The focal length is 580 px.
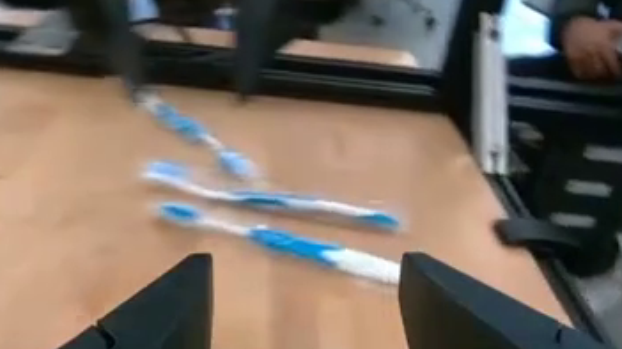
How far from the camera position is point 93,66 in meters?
0.551

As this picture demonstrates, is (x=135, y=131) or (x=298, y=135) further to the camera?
(x=298, y=135)

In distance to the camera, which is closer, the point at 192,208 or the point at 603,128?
the point at 192,208

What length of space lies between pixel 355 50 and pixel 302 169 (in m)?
0.283

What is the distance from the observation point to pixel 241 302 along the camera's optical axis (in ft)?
1.088

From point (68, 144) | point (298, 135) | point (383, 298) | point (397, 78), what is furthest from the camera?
point (397, 78)

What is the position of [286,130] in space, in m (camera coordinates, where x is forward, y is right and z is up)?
(0.521, -0.024, 0.040)

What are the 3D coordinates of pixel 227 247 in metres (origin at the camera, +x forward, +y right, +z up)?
(0.370, -0.055, -0.047)

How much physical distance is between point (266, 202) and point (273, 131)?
11.6 centimetres

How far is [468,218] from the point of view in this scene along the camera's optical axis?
1.461 ft

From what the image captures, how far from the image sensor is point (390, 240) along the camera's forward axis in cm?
40.7

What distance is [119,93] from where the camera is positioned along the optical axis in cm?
53.1

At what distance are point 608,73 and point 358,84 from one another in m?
0.307

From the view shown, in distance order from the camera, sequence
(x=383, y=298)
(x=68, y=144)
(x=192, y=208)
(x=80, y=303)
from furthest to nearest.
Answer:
(x=68, y=144) > (x=192, y=208) > (x=383, y=298) > (x=80, y=303)

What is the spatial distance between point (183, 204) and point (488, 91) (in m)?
0.304

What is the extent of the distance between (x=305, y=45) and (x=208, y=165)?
284 millimetres

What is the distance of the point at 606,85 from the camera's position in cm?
67.4

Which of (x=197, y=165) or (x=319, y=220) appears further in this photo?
(x=197, y=165)

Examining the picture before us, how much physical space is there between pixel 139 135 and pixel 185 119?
0.046 metres

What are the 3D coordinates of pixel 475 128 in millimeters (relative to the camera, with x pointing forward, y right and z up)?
(543, 148, 42)

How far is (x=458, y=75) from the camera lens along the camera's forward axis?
0.578 meters

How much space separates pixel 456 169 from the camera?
50.8 centimetres

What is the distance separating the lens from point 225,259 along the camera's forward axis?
0.359m
